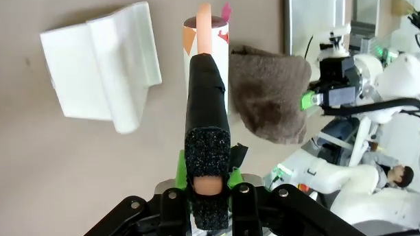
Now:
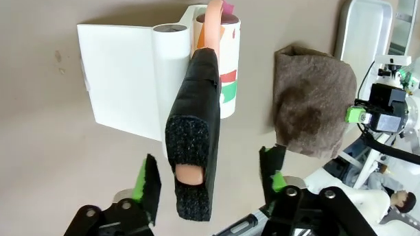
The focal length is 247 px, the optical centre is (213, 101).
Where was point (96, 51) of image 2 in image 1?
[56, 52]
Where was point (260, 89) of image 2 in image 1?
hidden
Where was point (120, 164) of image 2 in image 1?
[92, 154]
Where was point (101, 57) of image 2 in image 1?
[60, 57]
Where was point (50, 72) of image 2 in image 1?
[22, 76]
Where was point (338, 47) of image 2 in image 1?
[288, 26]
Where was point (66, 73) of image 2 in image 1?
[35, 75]
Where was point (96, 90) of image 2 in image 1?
[60, 86]
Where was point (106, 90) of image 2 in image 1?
[67, 84]
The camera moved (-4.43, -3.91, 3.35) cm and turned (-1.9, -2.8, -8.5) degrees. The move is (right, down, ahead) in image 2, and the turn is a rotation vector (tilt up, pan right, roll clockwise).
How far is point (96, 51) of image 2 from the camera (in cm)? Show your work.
Same point in image 1: (56, 52)
Lens distortion: too large to triangulate
Estimated depth ≈ 19.6 cm
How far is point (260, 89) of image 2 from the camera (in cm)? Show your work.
Same point in image 1: hidden, so can't triangulate
Estimated depth ≈ 37.0 cm
